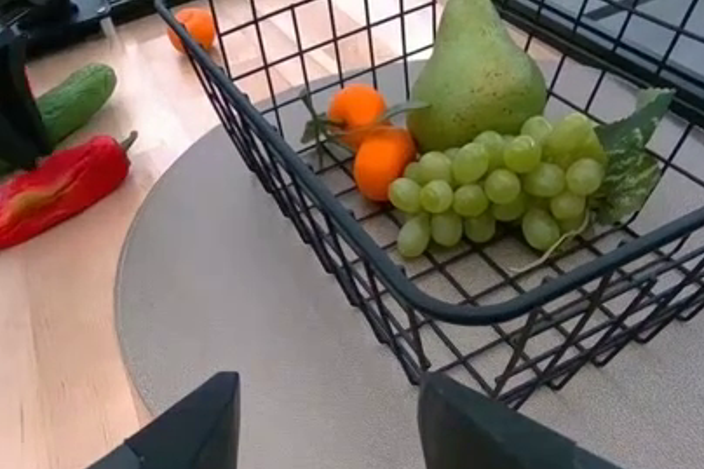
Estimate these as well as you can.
Query: The arm nudges the cucumber directly toward the green pear. In which image direction does the cucumber move, left or right?
Result: right
Query: If the robot clears objects from left to right in the image, which does it pick first, the green pear or the cucumber?
Result: the cucumber
